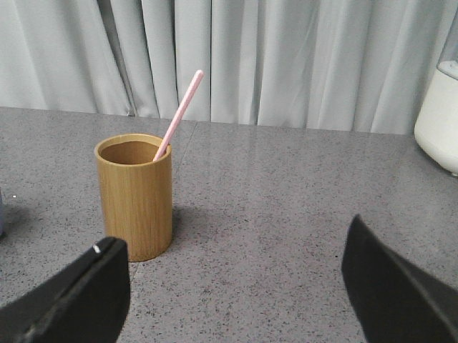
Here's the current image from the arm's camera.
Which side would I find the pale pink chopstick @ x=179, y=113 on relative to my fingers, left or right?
left
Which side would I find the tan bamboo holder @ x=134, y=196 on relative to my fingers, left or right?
left
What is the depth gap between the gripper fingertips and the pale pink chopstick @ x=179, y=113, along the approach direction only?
278 millimetres
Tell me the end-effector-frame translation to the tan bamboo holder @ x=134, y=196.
left by 103 millimetres, then down by 95 millimetres, then forward by 241 millimetres
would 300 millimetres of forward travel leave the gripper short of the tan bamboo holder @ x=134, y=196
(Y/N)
N
